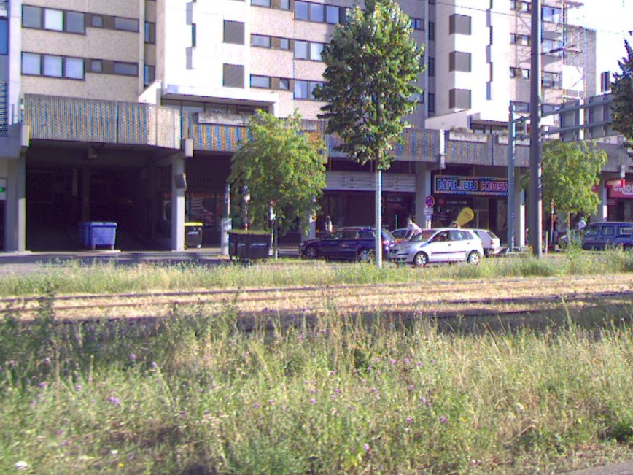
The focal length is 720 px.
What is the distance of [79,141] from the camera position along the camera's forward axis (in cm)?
3904

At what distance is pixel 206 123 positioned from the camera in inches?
1397

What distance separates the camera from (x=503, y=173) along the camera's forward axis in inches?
1776

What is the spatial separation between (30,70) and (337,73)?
32948 mm

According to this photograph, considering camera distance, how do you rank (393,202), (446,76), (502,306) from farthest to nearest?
(446,76) > (393,202) > (502,306)

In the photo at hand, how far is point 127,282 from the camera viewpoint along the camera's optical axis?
44.8 feet

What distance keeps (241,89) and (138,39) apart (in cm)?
905

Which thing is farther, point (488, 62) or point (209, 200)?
point (488, 62)

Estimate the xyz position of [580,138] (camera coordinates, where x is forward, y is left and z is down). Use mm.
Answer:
(37735, -14256, -5095)

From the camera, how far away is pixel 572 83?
60.5 meters

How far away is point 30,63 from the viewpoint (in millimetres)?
44550

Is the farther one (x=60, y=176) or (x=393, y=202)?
(x=60, y=176)

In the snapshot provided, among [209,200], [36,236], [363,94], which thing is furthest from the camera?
[209,200]

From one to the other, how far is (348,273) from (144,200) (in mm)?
30768

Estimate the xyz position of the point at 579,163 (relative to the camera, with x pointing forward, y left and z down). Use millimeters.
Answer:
(38222, -14342, -3904)

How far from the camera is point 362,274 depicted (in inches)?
616

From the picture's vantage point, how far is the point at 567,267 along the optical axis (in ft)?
60.3

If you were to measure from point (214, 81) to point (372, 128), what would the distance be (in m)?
31.3

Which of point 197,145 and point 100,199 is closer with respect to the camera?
point 197,145

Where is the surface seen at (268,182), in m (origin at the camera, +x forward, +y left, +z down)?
(31.38, 2.04, -2.33)

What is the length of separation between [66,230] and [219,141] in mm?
12315

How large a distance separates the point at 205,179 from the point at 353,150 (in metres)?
26.3

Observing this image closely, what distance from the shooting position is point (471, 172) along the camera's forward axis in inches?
1731
